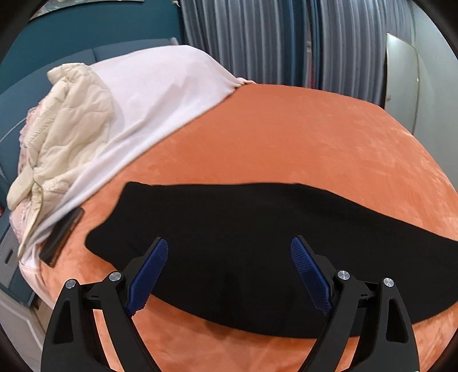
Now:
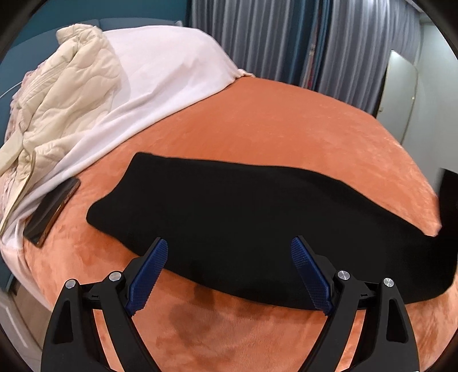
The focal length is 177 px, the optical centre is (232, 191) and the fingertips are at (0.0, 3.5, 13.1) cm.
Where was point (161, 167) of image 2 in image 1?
[146, 194]
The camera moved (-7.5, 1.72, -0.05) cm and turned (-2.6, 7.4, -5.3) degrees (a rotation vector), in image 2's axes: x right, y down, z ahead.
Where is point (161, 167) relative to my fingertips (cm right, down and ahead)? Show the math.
In image 1: (146, 194)
Lens distortion: too large to triangulate
Depth ≈ 26.8 cm
Right of the camera ≈ -11.4 cm
Down from the camera ≈ -3.9 cm
From the fingertips = (right, down, depth) − fingertips = (-11.4, -3.9, 26.8) − (0.0, 3.5, 13.1) = (-11.4, -7.4, 13.7) cm
Would closing now pinch that exact spot? no
